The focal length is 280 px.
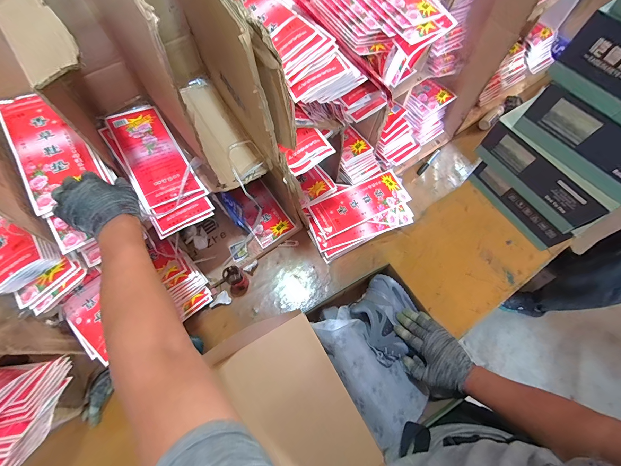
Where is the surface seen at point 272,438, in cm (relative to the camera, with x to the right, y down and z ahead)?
(-7.7, 41.5, 56.1)

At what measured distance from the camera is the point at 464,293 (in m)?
0.807

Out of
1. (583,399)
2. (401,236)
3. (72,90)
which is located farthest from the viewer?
(583,399)

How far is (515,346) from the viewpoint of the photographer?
1.451m

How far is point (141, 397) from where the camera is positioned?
260mm

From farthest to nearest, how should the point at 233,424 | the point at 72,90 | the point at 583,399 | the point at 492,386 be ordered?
1. the point at 583,399
2. the point at 72,90
3. the point at 492,386
4. the point at 233,424

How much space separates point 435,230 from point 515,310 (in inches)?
39.23

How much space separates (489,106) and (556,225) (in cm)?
54.5

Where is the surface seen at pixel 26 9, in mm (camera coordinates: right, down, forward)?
(-445, -349, 433)

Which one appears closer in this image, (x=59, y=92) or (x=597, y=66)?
(x=597, y=66)

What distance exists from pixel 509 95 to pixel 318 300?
1052 millimetres

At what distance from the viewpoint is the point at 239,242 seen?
82.6 centimetres

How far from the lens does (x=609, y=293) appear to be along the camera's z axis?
1.128 m

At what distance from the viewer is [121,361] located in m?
0.282

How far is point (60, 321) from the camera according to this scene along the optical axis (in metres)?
0.609

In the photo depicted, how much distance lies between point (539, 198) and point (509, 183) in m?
0.088

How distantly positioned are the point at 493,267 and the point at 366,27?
72.2 centimetres

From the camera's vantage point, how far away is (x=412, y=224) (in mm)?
879

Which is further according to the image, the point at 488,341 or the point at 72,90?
the point at 488,341

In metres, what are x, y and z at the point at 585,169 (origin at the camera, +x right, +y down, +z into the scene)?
(0.613, -0.141, 0.617)

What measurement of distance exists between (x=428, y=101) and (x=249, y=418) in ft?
3.271

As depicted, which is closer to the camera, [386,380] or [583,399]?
[386,380]

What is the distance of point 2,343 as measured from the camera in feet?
1.577
